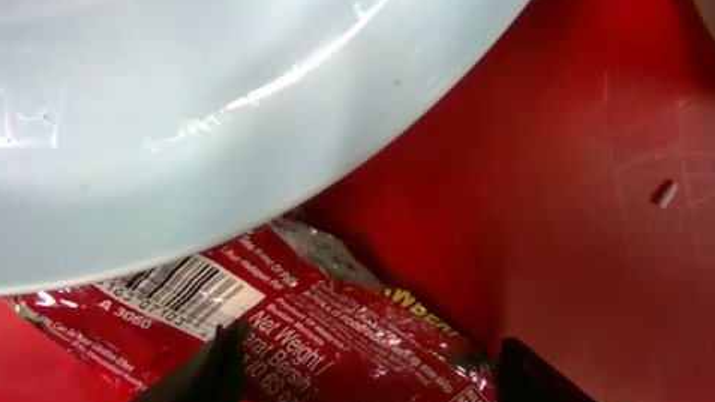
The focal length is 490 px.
distance from camera to the red tray located at (639, 191)? Measure in m. Digits only.
0.091
distance from camera to the red wrapper located at (336, 348)? Measure in m. Digits only.
0.091
Which way should you move, and how far in each direction, so you point directly at the red wrapper located at (336, 348)? Measure in m.
0.005 left and 0.006 up
Is the red tray located at (639, 191) located on the left relative to the gripper in this image?
No
